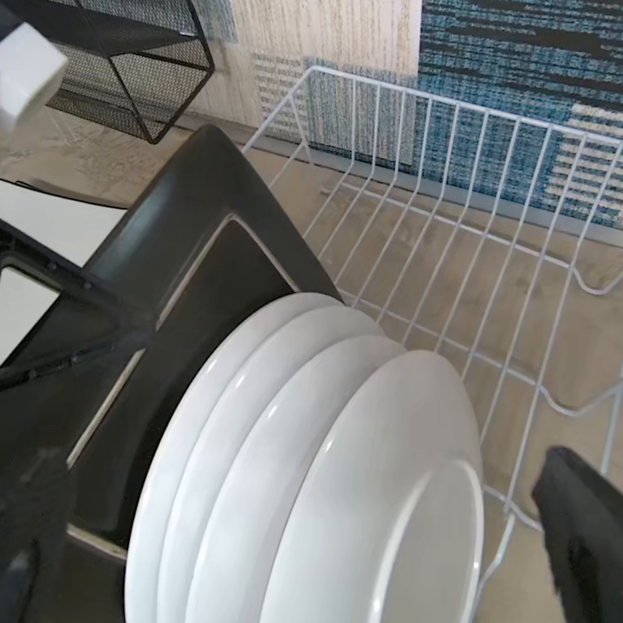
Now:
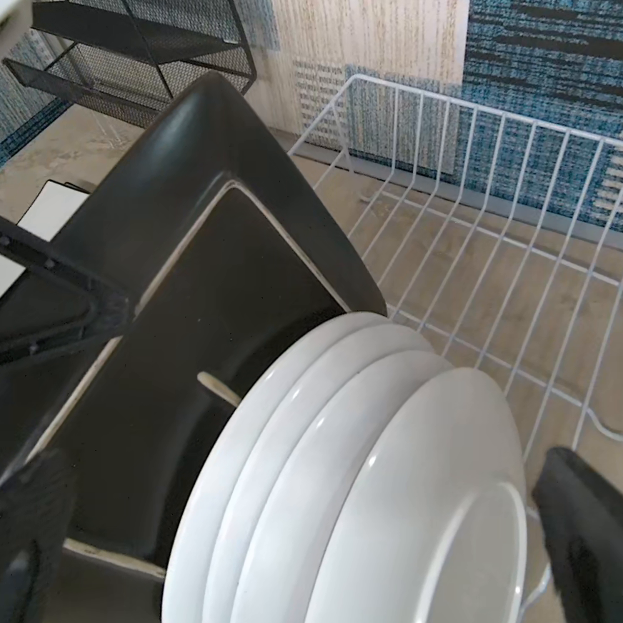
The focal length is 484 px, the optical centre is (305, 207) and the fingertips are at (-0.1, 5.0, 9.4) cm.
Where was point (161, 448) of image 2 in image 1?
[125, 433]
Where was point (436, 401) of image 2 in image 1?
[391, 383]
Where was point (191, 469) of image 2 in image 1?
[148, 454]
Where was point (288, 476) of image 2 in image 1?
[240, 467]
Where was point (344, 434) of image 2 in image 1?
[299, 421]
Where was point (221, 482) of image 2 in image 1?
[175, 474]
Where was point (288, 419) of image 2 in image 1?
[235, 409]
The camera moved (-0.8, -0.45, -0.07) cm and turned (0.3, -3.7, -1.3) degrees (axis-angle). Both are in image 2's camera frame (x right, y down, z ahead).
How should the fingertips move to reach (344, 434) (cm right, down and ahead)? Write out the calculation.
In image 1: (299, 421)
Lens distortion: small
Corrected for the turn = (299, 421) rotated by (-0.3, 3.7, 1.3) degrees = (325, 424)
Shift in x = 325 - 344 = -19 px
Pixels from centre = 325 - 305 = 20 px
Depth = (focal length · move right - pixels from centre · move ahead) / shift = (484 · (-0.8) - 20 · (-0.07)) / (-19) = (-387.2 - (-1.4)) / (-19) = -385.8 / (-19) = 20.3 cm
Right of the camera ≈ 1.6 cm
Down from the camera ≈ 8.9 cm
From the fingertips = (right, down, depth) - fingertips = (1.6, 8.9, 20.3) - (-0.1, 5.0, 9.4) = (1.7, 3.9, 10.9) cm
Between the fingers? no
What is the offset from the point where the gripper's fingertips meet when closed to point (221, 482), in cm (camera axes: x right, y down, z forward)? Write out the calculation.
In image 1: (175, 474)
Lens distortion: small
Corrected for the turn = (175, 474) rotated by (-0.3, 3.7, 1.3) degrees = (202, 471)
Shift in x = 202 - 221 = -19 px
Pixels from centre = 202 - 305 = -103 px
Depth = (focal length · move right - pixels from centre · move ahead) / shift = (484 · (-0.8) - (-103) · (-0.07)) / (-19) = (-387.2 - 7.21) / (-19) = -394.41 / (-19) = 20.8 cm
Right of the camera ≈ -3.6 cm
Down from the camera ≈ 11.1 cm
From the fingertips = (right, down, depth) - fingertips = (-3.6, 11.1, 20.8) - (-0.1, 5.0, 9.4) = (-3.5, 6.1, 11.4) cm
Between the fingers? no
